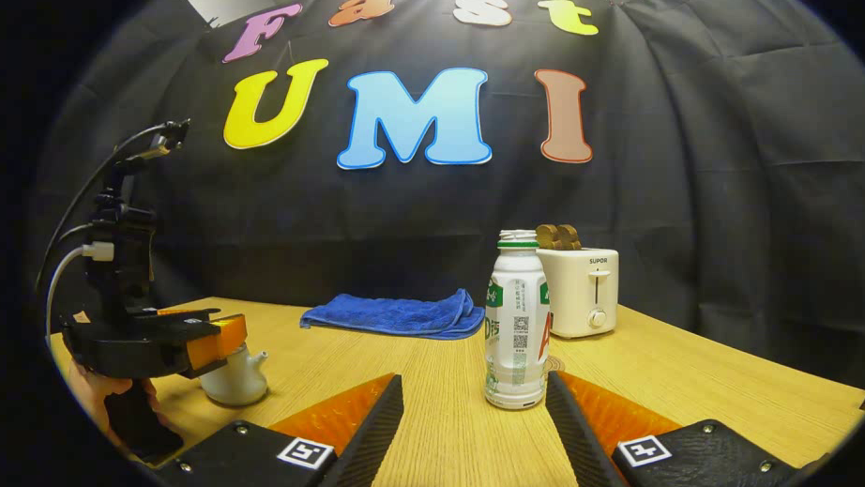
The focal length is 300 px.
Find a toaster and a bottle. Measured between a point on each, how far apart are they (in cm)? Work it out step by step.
Toaster: at (584, 289), depth ≈ 46.1 cm
Bottle: at (516, 322), depth ≈ 26.2 cm
Offset across the image ≈ 14.2 cm
Depth offset = 46.1 - 26.2 = 19.9 cm
Distance = √(offset across the image² + depth offset²) = √(14.2² + 19.9²) = 24.4 cm
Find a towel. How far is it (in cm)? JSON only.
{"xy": [392, 317], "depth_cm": 52.9}
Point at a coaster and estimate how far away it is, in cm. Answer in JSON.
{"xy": [554, 364], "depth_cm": 37.5}
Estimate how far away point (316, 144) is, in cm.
62.0
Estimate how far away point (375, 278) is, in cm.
65.9
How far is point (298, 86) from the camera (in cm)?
60.4
